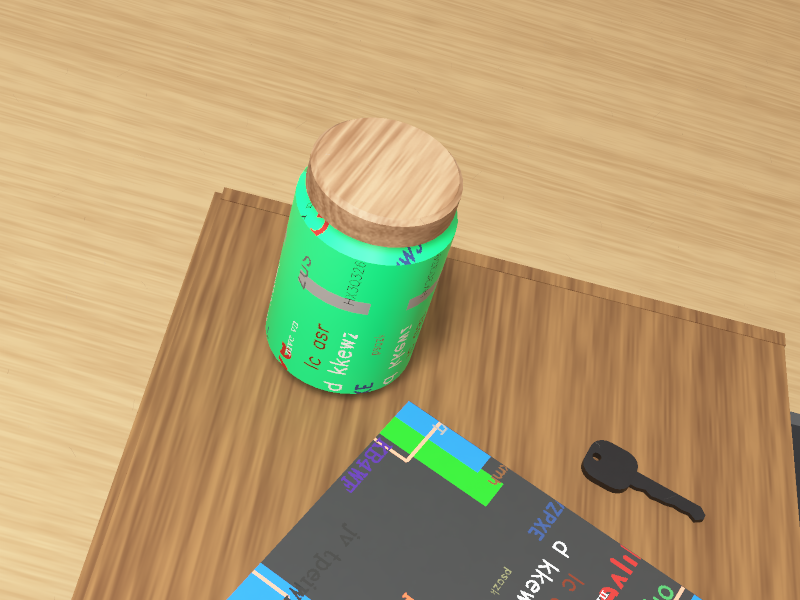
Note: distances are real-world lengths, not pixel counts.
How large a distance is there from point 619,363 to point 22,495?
428 millimetres

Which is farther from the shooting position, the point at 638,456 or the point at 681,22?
the point at 681,22

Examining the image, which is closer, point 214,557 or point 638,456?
point 214,557

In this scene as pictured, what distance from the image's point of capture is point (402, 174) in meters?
0.496

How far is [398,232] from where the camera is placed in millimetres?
482

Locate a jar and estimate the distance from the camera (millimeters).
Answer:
(362, 254), 490 millimeters

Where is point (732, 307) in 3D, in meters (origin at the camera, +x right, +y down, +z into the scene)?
(0.277, 0.006, 1.107)

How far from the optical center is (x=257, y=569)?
0.473m

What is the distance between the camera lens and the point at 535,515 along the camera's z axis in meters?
0.515

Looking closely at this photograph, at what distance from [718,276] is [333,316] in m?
0.683

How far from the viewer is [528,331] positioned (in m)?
0.603

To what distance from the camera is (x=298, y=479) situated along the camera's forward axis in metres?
0.522

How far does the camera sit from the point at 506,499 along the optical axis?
1.696 ft

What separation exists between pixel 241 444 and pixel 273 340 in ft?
0.157

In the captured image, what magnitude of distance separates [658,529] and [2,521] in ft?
1.498

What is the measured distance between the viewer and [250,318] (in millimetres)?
571

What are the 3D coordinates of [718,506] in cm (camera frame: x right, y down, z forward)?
(13.4, 8.7, 56.0)
